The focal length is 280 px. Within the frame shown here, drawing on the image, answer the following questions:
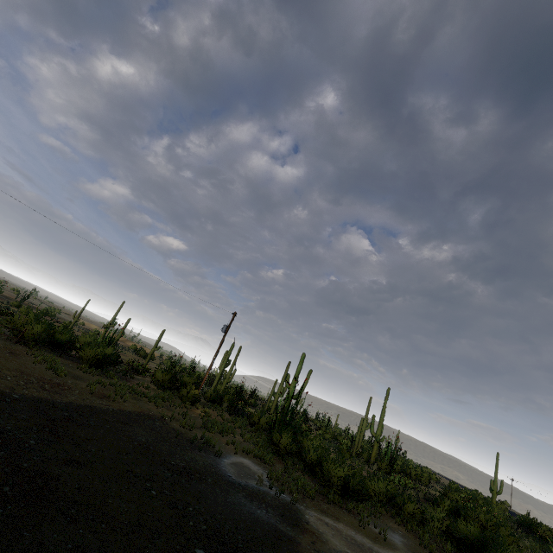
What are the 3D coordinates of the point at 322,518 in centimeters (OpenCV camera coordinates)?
(174, 910, 1041)

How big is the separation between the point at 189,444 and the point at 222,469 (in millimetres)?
2154

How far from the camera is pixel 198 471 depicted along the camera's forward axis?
9.28 m

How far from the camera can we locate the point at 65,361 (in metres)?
16.8

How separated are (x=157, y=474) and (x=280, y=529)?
380 centimetres

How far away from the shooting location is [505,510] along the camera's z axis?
152 feet

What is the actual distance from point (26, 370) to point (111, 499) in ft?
32.9

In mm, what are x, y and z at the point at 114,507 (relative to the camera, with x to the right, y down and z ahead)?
(-3200, 4565, 5461)

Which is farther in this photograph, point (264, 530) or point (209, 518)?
point (264, 530)

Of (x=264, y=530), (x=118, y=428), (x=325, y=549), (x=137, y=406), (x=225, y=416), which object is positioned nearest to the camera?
(x=264, y=530)

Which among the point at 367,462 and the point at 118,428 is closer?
the point at 118,428

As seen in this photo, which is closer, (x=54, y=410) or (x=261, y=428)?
(x=54, y=410)

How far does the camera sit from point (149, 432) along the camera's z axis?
11141mm

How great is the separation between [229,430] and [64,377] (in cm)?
1000

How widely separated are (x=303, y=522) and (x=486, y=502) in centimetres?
3963

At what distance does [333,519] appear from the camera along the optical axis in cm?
1077

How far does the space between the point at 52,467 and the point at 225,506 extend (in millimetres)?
4508

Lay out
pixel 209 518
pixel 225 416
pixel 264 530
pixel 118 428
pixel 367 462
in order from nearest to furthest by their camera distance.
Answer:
1. pixel 209 518
2. pixel 264 530
3. pixel 118 428
4. pixel 225 416
5. pixel 367 462

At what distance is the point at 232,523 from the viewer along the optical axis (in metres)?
6.94

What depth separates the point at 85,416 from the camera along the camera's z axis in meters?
9.73

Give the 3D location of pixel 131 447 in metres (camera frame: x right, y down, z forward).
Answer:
(-4.60, 5.42, 8.78)

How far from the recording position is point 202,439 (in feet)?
45.0

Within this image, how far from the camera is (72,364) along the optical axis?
56.1 feet
